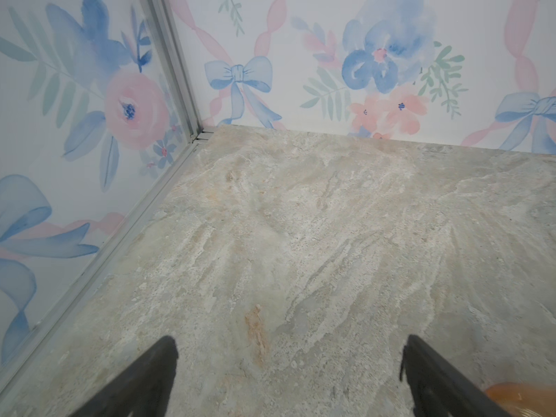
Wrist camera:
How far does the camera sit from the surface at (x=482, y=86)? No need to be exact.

40 centimeters

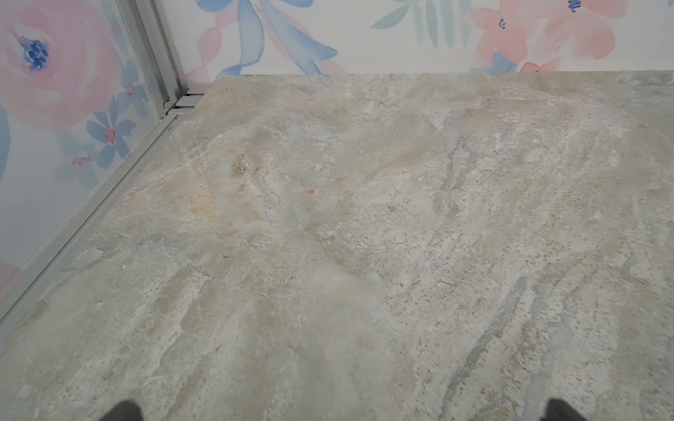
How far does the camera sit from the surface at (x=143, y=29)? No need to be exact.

45 centimeters

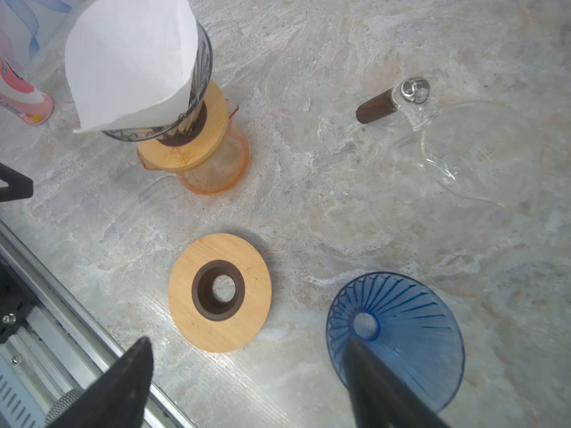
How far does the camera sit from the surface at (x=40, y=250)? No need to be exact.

30 centimeters

